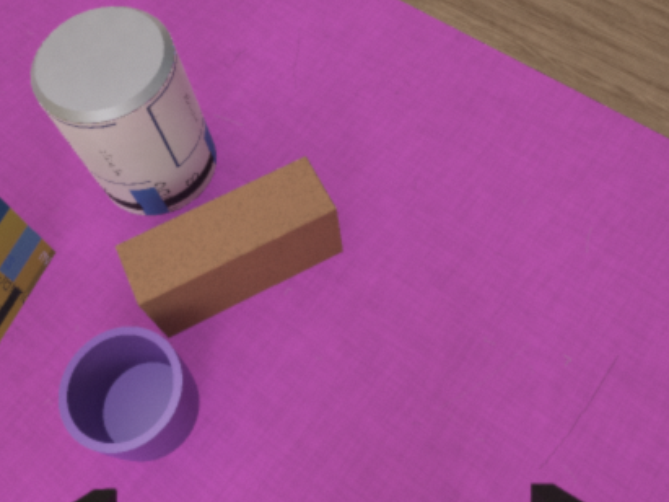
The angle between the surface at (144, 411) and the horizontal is 0 deg.
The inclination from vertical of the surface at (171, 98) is 0 deg.
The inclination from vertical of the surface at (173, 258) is 90 deg.
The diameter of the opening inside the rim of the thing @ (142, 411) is 2.1 inches.
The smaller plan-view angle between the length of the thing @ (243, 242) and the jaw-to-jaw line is 26 deg.
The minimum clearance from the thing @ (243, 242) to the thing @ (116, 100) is 1.4 inches.
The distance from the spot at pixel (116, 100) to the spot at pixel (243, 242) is 3.7 inches.
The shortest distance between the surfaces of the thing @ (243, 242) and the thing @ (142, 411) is 0.3 inches.
